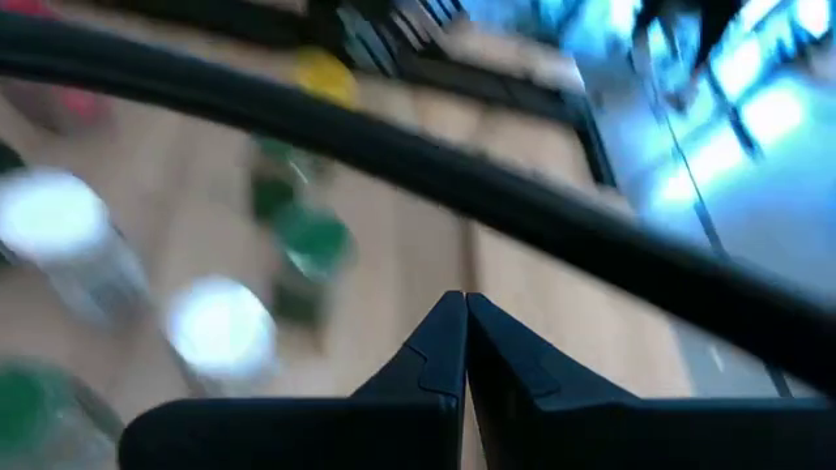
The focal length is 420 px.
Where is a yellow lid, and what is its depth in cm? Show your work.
Position in the image: (323, 76)
Edge pixels: (298, 64), (355, 87)
Span in pixels = √((355 − 298)² + (87 − 64)²) = 61 px
True span ≈ 4.7 cm
Depth = focal length × true span / span in pixels = 420 × 4.7 / 61 = 32.4 cm
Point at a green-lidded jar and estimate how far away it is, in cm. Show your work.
Position in the image: (315, 235)
Edge pixels: (282, 263), (344, 266)
Span in pixels = √((344 − 282)² + (266 − 263)²) = 62 px
True span ≈ 3.7 cm
Depth = focal length × true span / span in pixels = 420 × 3.7 / 62 = 25.1 cm
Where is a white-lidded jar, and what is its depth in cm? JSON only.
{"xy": [218, 321], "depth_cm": 21.2}
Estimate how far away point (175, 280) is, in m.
0.32
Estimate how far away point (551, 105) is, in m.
0.60
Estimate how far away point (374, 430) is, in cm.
3.4
